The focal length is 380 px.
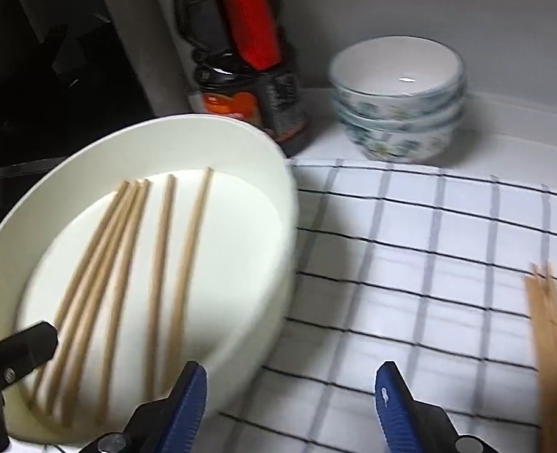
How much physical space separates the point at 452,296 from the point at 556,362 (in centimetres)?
9.1

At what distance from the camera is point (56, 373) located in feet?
0.76

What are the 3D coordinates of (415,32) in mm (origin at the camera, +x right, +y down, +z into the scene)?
(133, -201, 330)

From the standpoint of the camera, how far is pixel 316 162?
35.4 centimetres

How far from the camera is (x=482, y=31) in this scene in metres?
0.30

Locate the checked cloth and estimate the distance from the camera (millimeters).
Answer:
(412, 296), 250 millimeters

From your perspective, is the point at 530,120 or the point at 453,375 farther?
the point at 530,120

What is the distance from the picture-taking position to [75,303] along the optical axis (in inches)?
10.83

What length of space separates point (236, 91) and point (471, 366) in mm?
287

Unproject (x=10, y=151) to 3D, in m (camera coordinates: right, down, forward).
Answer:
(-0.472, -0.152, 0.540)

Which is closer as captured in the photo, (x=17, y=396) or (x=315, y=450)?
(x=315, y=450)

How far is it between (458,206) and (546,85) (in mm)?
195

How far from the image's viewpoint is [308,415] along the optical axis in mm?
208

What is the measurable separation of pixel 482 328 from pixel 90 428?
10.69 inches

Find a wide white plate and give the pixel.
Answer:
(276,210)

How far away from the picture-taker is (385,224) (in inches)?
11.46

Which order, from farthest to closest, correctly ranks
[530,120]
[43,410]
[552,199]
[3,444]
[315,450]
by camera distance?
[530,120] > [552,199] > [43,410] > [315,450] > [3,444]

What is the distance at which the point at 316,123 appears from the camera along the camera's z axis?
0.42 metres

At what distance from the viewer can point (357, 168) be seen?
32.9 cm
